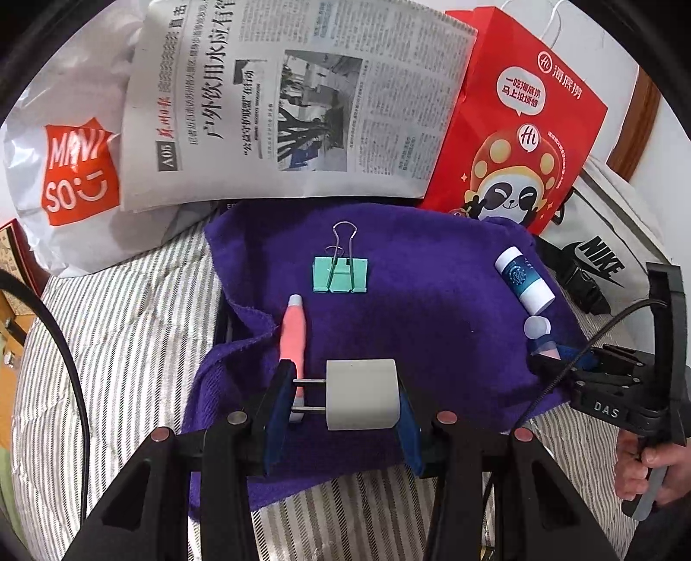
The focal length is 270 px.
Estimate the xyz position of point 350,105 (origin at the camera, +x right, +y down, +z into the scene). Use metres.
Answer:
(0.007, -0.156, 0.171)

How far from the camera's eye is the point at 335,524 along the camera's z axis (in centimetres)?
11.3

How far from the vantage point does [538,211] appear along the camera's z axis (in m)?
0.278

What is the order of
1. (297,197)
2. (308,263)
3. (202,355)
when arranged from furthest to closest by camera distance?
(308,263)
(297,197)
(202,355)

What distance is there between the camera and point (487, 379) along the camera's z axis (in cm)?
18.2

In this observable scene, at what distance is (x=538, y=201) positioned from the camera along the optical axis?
0.262 metres

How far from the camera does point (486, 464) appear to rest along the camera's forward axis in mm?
62

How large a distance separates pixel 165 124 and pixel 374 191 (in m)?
0.181

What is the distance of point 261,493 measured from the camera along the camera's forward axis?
0.112 m

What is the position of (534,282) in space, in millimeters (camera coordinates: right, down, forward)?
(200, -17, 221)

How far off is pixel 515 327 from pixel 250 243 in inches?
10.04

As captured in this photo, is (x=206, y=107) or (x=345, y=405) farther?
(x=206, y=107)

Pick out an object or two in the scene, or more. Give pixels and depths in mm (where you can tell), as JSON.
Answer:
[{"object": "newspaper", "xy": [293, 99], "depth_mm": 155}, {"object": "purple towel", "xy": [432, 328], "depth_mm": 204}, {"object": "white Miniso bag", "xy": [73, 172]}, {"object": "black cable", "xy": [64, 354]}, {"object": "green binder clip", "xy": [341, 274], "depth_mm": 204}, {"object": "pink pen", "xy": [293, 332], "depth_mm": 169}]

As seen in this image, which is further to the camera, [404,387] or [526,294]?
[526,294]

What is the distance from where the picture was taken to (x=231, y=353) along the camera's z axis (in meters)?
0.130

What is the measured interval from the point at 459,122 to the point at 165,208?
279 millimetres

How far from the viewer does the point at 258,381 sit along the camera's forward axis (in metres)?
0.154

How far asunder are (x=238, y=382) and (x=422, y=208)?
0.799 feet
